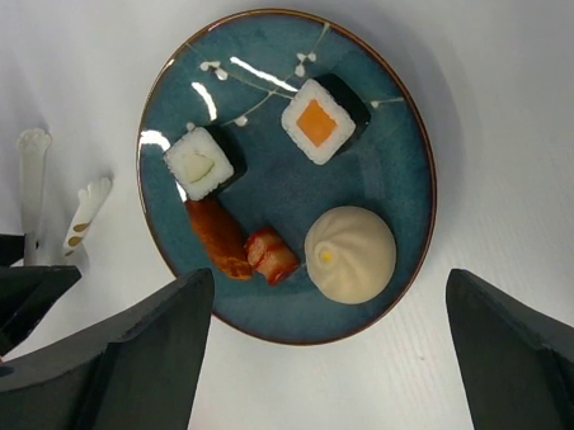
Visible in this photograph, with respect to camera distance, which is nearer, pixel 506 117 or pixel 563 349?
pixel 563 349

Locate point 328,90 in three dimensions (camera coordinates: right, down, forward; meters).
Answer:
(0.023, -0.070, 0.278)

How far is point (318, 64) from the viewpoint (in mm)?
295

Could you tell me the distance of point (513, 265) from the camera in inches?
11.16

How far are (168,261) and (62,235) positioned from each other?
0.150m

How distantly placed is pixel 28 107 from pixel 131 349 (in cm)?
42.1

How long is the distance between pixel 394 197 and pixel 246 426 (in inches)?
9.52

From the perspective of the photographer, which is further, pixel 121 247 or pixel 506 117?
pixel 121 247

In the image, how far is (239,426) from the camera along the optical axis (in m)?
0.418

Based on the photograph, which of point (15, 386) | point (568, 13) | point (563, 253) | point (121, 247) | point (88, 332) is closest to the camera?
point (15, 386)

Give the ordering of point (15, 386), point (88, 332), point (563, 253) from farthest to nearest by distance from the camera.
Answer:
point (563, 253)
point (88, 332)
point (15, 386)

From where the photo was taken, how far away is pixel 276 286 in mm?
351

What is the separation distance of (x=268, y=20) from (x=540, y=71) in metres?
0.157

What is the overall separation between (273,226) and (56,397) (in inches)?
10.97

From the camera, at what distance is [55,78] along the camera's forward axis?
0.426 m

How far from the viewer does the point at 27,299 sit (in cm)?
39.6

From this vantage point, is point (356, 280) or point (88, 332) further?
point (356, 280)

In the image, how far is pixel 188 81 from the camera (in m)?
0.337

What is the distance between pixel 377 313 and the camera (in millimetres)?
301

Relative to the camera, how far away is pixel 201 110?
1.133 feet

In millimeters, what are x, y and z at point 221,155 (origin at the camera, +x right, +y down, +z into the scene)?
(-42, -39, 327)

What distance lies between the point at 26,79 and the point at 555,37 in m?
0.412

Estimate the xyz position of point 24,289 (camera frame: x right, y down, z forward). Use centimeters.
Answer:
(-19.7, 5.6, 39.2)
